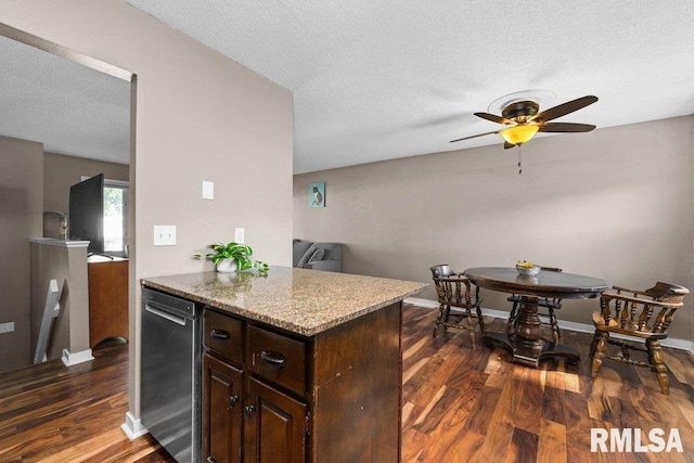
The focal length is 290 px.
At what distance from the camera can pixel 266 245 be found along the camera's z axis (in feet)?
7.39

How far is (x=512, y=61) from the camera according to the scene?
79.1 inches

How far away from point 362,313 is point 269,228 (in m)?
1.46

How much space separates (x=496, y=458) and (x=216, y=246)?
203 centimetres

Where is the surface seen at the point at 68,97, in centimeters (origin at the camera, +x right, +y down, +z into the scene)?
(-238, -115, 246)

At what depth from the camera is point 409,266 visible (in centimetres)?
470

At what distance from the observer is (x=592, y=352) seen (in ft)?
8.70

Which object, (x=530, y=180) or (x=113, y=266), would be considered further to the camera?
(x=530, y=180)

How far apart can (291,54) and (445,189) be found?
3.10 meters

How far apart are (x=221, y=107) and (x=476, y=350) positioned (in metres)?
3.11

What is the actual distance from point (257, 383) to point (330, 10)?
1.85 m

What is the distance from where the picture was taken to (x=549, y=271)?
3.25 metres

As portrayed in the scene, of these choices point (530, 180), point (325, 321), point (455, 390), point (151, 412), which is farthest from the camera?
point (530, 180)

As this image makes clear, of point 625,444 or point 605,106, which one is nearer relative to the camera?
point 625,444

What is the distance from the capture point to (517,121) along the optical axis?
7.75 feet

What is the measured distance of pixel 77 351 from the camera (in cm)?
248

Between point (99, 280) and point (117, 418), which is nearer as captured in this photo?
point (117, 418)

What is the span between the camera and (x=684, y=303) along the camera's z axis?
298cm

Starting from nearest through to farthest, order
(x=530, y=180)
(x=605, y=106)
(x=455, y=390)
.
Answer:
(x=455, y=390)
(x=605, y=106)
(x=530, y=180)

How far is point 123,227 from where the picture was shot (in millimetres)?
4676

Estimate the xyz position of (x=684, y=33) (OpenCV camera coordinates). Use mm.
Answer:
(2003, -1177, 1706)

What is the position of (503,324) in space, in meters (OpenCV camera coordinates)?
(2.03, 1.21, 3.72)

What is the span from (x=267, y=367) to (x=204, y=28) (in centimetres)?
192
